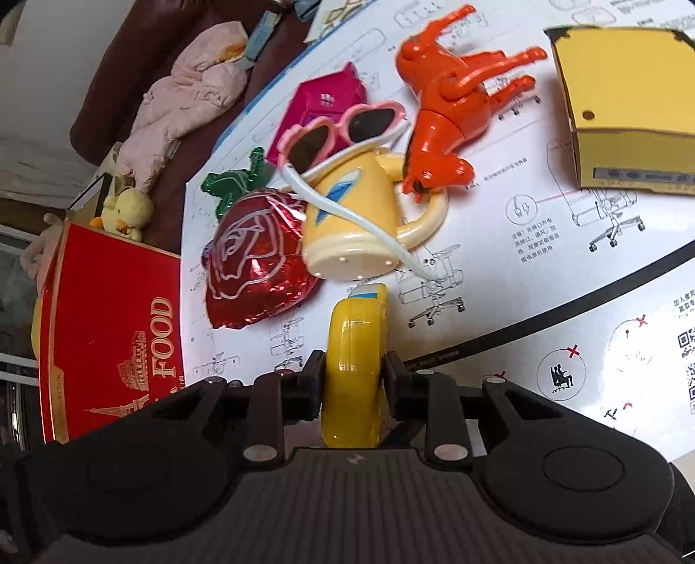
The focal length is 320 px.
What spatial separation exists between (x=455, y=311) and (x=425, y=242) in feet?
0.177

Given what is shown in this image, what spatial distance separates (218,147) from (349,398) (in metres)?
0.525

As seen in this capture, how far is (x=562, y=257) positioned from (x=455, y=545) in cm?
17.8

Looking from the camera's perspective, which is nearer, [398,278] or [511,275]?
[511,275]

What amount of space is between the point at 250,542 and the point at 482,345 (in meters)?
0.178

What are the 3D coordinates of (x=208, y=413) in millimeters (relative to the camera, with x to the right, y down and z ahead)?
(-36, 32, 69)

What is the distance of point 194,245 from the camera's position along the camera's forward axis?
0.459 metres

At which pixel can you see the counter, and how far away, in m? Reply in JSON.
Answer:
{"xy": [542, 269], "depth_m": 0.172}

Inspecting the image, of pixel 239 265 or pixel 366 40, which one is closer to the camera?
pixel 239 265

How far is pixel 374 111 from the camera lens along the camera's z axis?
23.2cm

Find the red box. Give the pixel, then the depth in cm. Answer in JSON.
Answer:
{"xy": [108, 339], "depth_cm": 32.5}

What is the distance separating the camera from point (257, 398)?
3.11 inches

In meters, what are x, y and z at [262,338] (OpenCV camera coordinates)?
(-0.094, 0.058, 0.313)

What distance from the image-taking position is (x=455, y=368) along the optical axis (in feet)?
0.636

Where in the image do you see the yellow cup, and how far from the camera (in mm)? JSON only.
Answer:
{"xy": [373, 191], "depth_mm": 210}

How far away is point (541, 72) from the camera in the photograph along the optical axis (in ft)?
0.607

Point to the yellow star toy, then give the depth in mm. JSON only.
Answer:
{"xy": [354, 369], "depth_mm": 110}

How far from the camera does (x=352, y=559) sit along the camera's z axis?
32 mm

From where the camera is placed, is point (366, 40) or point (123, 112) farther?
point (123, 112)

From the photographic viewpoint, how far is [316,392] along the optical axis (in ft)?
0.325

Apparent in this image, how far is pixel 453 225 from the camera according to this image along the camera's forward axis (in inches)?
8.39
